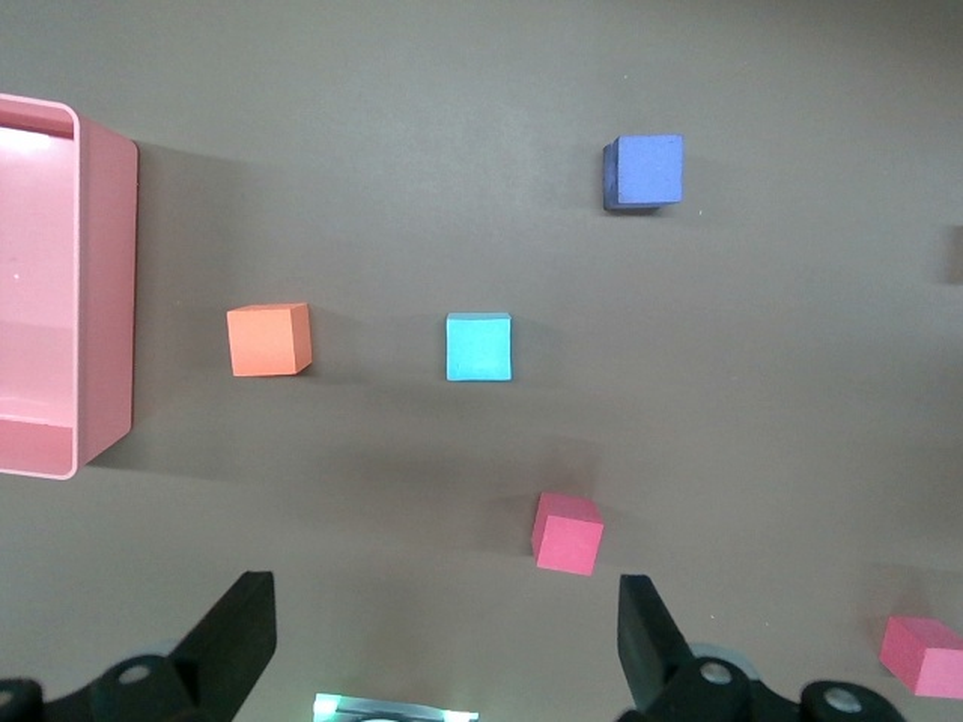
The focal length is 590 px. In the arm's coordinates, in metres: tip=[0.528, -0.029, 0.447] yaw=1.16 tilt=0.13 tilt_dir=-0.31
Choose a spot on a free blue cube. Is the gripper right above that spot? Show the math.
Free blue cube: pixel (479, 337)
Spot straight below the gripper: (469, 341)
Gap right in the picture: about 0.009 m
Gap up in the picture: about 0.004 m
Picture right, in the arm's axes = (cos(yaw), sin(yaw)) = (cos(1.16), sin(1.16)) = (0.399, 0.917)
Picture up, in the arm's axes = (-sin(yaw), cos(yaw)) = (-0.917, 0.399)
Move = gap right * picture right + gap up * picture up = 0.009 * (0.399, 0.917) + 0.004 * (-0.917, 0.399) = (0.000, 0.010) m
New position = tip + move = (0.528, -0.029) + (0.000, 0.010) = (0.528, -0.019) m
Distance to move = sqrt(0.000^2 + 0.010^2) = 0.010 m
Lined up (within 0.02 m)? 0.010 < 0.02, so yes
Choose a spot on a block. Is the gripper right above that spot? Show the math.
Block: pixel (268, 334)
Spot straight below the gripper: (469, 341)
Gap right in the picture: about -0.187 m
Gap up in the picture: about 0.012 m
Picture right, in the arm's axes = (cos(yaw), sin(yaw)) = (cos(1.16), sin(1.16)) = (0.399, 0.917)
Picture up, in the arm's axes = (-sin(yaw), cos(yaw)) = (-0.917, 0.399)
Move = gap right * picture right + gap up * picture up = -0.187 * (0.399, 0.917) + 0.012 * (-0.917, 0.399) = (-0.086, -0.167) m
New position = tip + move = (0.528, -0.029) + (-0.086, -0.167) = (0.442, -0.196) m
Distance to move = sqrt((-0.086)^2 + (-0.167)^2) = 0.188 m
Lined up (within 0.02 m)? 0.188 >= 0.02, so no
